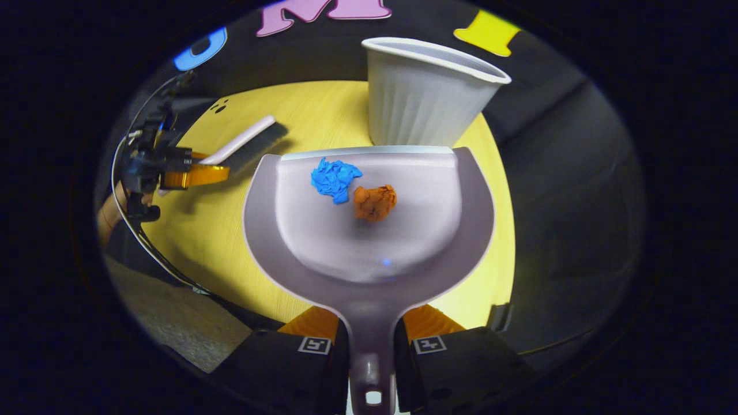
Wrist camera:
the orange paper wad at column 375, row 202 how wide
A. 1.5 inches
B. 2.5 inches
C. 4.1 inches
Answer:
A. 1.5 inches
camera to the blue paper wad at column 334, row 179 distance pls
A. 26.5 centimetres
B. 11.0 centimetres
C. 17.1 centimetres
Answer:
C. 17.1 centimetres
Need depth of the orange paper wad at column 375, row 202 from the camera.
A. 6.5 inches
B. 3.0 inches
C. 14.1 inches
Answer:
A. 6.5 inches
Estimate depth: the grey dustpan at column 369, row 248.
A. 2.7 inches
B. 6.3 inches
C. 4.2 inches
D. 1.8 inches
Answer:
B. 6.3 inches
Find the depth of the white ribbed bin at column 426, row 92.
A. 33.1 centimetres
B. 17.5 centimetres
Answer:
B. 17.5 centimetres
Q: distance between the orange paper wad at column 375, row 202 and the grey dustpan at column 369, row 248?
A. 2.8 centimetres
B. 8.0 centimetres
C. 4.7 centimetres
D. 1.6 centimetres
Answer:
C. 4.7 centimetres
